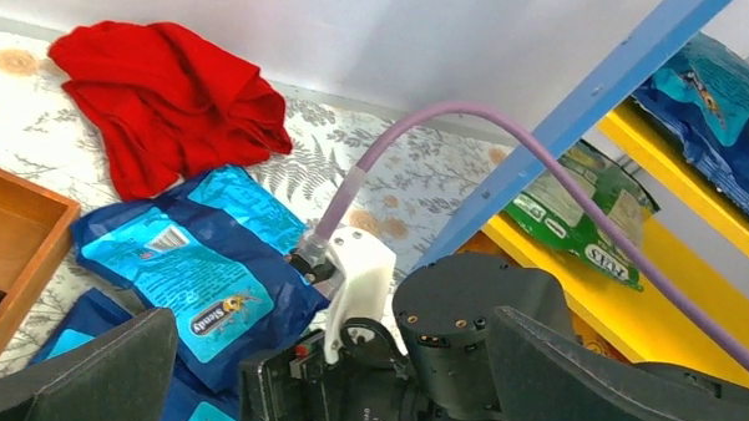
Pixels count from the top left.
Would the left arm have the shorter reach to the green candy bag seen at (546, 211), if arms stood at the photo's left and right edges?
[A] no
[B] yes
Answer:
[A]
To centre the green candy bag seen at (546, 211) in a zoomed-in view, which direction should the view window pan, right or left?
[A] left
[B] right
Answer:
[B]
